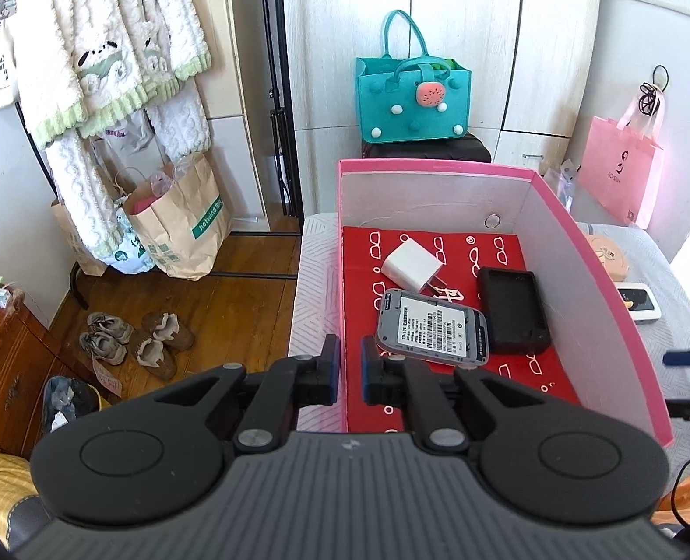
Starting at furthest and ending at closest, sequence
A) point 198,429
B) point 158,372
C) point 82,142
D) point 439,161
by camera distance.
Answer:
point 158,372 > point 82,142 > point 439,161 > point 198,429

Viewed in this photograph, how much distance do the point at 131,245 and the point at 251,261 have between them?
0.494 m

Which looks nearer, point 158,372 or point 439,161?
point 439,161

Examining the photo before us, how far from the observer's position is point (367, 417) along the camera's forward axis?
218mm

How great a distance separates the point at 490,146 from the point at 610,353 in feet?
3.505

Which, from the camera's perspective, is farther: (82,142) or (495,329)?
(82,142)

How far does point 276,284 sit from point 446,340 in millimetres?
1016

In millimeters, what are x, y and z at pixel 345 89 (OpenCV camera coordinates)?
(0, -576, 869)

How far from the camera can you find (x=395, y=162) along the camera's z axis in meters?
0.290

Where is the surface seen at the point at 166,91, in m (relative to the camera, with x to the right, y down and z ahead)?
(-0.498, -0.515, 0.688)

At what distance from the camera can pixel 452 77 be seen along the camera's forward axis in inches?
26.98

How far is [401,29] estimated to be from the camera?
0.724 metres

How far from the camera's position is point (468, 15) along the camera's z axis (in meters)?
0.674

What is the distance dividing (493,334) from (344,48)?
0.882 metres

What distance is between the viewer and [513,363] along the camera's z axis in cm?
25.5

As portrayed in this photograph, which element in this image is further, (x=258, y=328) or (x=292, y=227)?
(x=292, y=227)

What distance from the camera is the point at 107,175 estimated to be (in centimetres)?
107.3

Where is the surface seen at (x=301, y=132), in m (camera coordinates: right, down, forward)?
(-0.140, -0.476, 0.970)

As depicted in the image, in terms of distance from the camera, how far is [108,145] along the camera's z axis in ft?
3.223

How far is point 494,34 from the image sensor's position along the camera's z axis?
28.20 inches

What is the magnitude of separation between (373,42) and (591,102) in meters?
0.858

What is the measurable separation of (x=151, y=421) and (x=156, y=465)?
13 millimetres

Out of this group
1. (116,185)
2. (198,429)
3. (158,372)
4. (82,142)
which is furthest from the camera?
(116,185)
